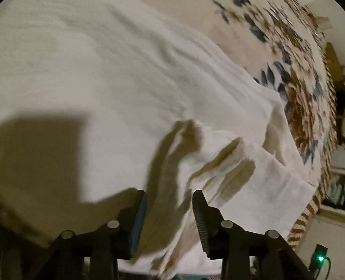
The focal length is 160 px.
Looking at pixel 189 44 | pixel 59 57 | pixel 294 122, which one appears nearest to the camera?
pixel 59 57

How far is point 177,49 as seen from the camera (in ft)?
0.40

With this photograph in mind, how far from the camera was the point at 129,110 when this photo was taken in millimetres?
115

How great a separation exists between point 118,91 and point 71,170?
2.71 inches

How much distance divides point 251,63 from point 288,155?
0.14m

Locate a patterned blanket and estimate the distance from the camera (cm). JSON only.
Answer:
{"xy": [283, 43], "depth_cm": 19.9}

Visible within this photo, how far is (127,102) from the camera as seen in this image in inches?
4.51

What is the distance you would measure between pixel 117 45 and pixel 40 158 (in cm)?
10.8

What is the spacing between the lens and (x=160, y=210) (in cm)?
11.8

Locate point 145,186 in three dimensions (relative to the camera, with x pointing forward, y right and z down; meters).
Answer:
(0.118, -0.021, 0.036)

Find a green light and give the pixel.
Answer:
(320, 258)

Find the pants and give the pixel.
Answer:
(219, 164)

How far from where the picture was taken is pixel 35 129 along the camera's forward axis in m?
0.09

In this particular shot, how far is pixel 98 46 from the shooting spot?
103mm

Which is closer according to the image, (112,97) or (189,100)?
(112,97)

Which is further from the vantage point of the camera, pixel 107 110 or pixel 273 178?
pixel 273 178

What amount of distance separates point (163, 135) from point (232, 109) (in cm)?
7.5

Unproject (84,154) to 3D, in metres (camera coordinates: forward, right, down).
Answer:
(0.102, -0.064, 0.010)

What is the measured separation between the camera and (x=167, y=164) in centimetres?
12.3

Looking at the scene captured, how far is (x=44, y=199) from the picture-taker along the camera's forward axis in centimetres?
8.8
